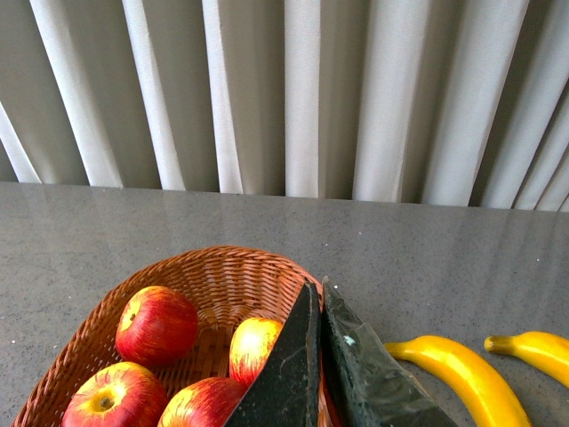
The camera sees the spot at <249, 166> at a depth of 25.9 in.
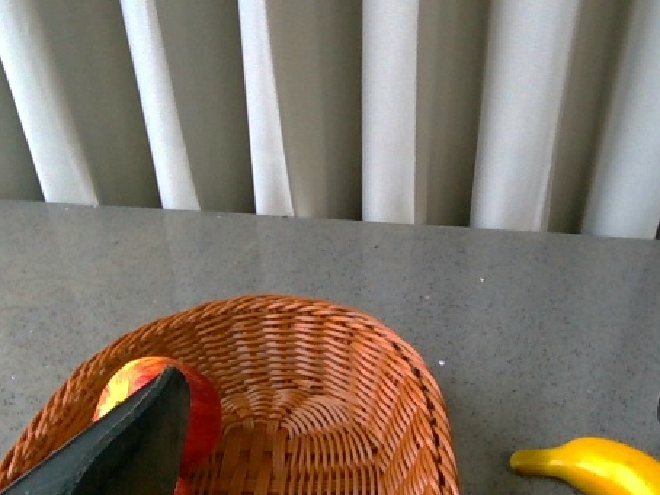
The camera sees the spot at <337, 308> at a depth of 16.2 in.
